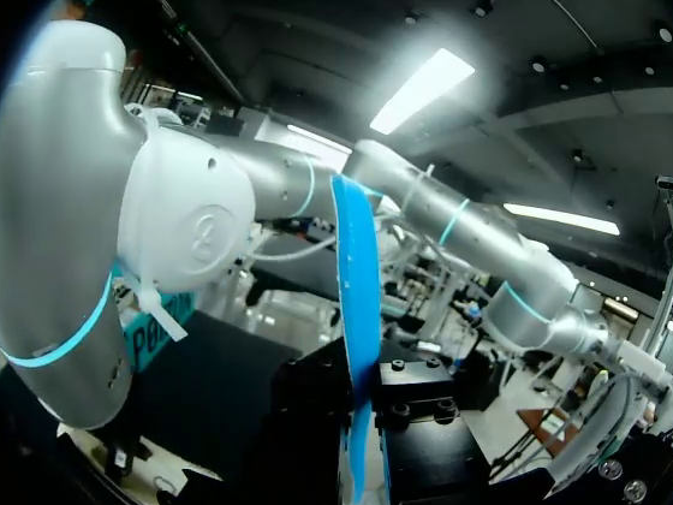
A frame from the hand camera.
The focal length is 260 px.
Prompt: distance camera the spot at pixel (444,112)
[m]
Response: about 2.839 m

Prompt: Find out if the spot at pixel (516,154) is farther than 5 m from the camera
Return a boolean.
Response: false

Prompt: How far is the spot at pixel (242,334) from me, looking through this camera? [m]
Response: about 0.749 m

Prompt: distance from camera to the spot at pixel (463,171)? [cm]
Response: about 428.0 cm

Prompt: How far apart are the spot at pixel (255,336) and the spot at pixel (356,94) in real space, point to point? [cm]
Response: about 395.3 cm

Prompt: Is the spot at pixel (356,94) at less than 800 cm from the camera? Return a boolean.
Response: true

